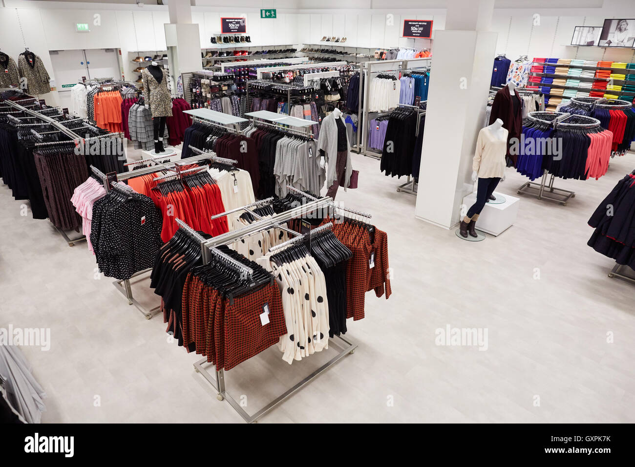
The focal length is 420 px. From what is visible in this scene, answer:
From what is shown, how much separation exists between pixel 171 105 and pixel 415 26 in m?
8.80

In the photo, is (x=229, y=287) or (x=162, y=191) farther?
(x=162, y=191)

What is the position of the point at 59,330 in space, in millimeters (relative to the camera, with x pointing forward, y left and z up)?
(4082, 2506, -948)

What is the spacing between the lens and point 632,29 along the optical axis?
9.59 meters

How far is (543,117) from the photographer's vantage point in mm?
7270

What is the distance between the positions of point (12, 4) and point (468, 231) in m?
12.4

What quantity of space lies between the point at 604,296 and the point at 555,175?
2.85 metres

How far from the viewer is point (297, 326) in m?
3.04

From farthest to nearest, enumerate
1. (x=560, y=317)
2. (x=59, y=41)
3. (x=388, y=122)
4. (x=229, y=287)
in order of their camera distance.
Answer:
(x=59, y=41) > (x=388, y=122) > (x=560, y=317) > (x=229, y=287)

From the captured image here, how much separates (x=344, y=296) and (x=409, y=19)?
42.5 feet

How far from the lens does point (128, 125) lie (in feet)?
28.7

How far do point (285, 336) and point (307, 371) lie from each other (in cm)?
71

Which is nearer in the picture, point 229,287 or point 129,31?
point 229,287

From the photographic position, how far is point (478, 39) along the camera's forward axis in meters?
5.12

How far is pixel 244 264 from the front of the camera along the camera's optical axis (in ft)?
9.32

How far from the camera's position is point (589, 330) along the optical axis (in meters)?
4.17

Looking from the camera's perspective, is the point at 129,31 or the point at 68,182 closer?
the point at 68,182

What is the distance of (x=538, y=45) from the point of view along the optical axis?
11.1 m

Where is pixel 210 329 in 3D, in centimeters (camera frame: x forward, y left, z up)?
(281, 72, -64)

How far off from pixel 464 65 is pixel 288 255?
385 centimetres

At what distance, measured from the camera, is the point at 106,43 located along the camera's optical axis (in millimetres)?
12180

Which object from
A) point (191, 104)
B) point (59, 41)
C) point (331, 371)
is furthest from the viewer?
point (59, 41)

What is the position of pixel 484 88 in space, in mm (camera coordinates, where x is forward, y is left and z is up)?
(5629, -2244, 1942)
